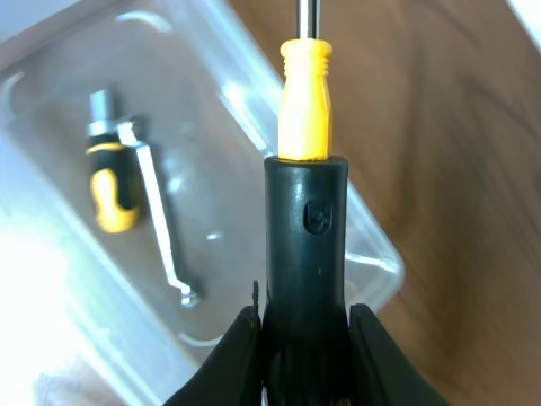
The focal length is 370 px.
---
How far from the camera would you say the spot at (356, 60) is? 34.9 centimeters
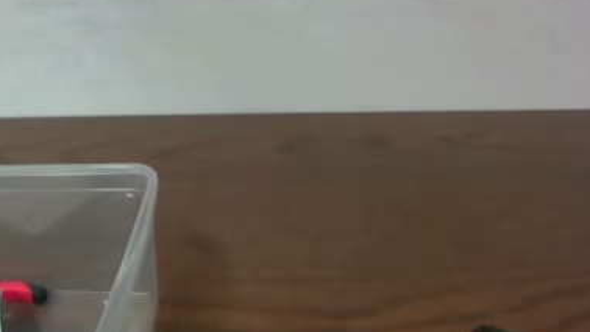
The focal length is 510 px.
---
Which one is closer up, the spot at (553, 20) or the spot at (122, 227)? the spot at (122, 227)
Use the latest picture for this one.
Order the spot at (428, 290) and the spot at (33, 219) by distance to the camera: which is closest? the spot at (33, 219)
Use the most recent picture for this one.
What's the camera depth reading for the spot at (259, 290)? 34.9 centimeters
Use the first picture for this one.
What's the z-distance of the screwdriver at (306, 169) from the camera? 7.3 centimeters
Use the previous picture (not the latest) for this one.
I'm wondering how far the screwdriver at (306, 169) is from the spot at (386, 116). 30.9 centimeters
